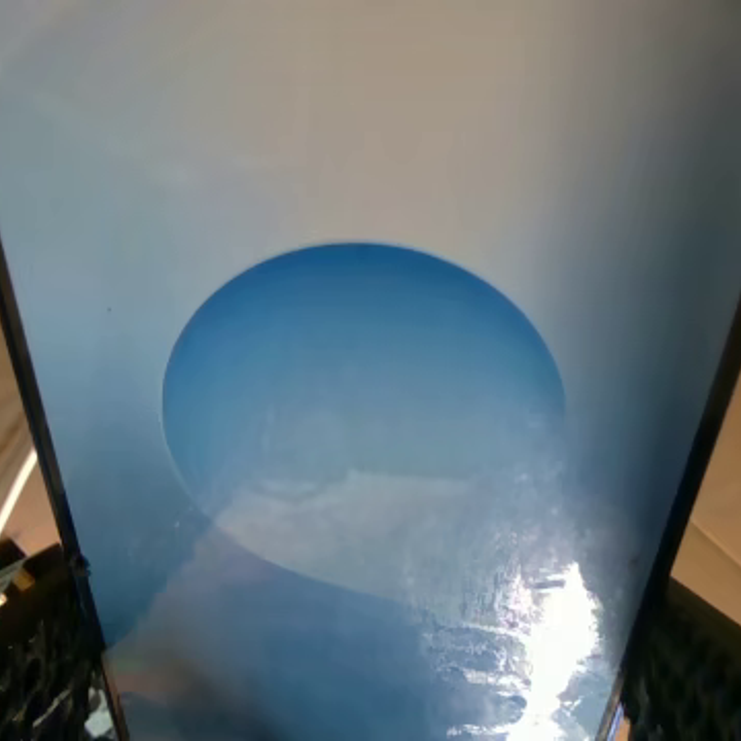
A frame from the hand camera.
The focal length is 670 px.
<question>tool tip to the phone at (x=365, y=412), distance please</question>
<answer>Roughly 3.7 cm.</answer>
